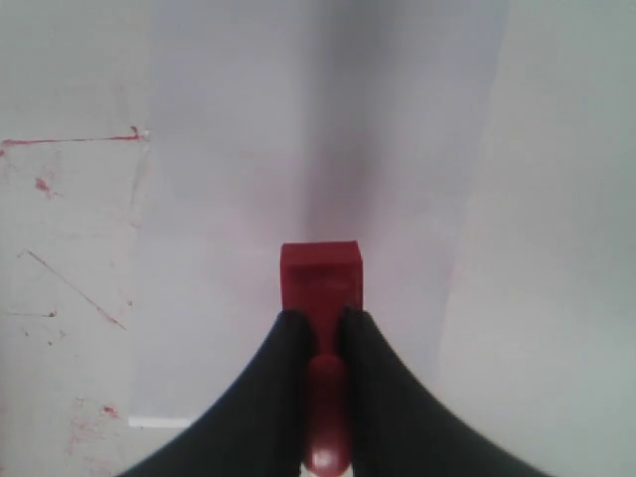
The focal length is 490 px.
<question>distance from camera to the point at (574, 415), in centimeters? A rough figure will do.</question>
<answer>approx. 18 cm</answer>
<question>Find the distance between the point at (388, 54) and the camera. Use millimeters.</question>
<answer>approx. 142 mm</answer>
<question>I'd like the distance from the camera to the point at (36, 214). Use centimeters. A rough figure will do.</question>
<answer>approx. 15 cm</answer>
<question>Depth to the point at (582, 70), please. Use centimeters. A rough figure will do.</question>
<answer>approx. 15 cm</answer>
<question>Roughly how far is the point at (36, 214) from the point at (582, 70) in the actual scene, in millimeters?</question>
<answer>approx. 169 mm</answer>
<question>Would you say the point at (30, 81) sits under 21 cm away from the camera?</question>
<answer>yep</answer>
